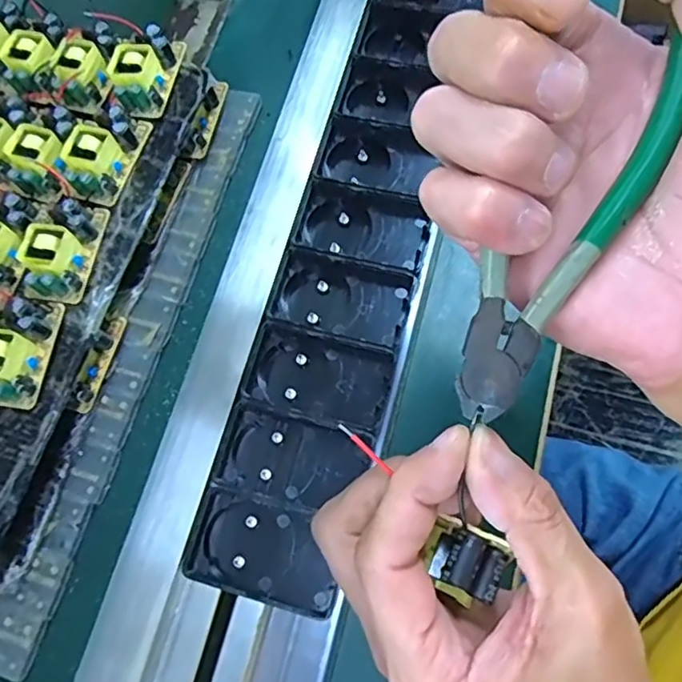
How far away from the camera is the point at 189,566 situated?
0.275 meters

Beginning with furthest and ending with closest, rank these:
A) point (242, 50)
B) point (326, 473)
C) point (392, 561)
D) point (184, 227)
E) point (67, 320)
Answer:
point (242, 50), point (184, 227), point (67, 320), point (326, 473), point (392, 561)

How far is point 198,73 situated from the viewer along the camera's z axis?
0.399 meters

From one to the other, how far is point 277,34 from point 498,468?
15.82 inches

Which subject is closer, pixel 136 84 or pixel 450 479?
pixel 450 479

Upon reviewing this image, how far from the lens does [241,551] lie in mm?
290

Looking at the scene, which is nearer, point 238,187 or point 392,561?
point 392,561

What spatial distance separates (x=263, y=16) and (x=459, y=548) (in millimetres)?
435

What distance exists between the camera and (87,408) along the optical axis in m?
0.360

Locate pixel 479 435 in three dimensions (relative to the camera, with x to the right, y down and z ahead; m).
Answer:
(0.044, 0.030, 0.187)

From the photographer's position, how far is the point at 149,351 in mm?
380

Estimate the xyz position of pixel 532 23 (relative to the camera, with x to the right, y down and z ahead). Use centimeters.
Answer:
(5.2, -8.7, 16.2)

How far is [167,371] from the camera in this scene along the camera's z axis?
1.262ft

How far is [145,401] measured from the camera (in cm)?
37.5

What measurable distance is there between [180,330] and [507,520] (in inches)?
10.59

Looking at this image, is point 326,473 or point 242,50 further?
point 242,50

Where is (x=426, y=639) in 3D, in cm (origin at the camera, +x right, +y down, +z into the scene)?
(2.5, 8.9, 17.8)

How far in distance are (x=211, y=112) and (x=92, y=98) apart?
7.8cm

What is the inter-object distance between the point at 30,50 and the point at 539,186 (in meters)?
0.377

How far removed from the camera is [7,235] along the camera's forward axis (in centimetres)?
35.5

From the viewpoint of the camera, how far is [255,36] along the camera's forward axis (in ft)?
1.514

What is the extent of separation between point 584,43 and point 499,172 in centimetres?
5.5

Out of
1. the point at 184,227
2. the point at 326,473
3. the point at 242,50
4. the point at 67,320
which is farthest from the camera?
the point at 242,50
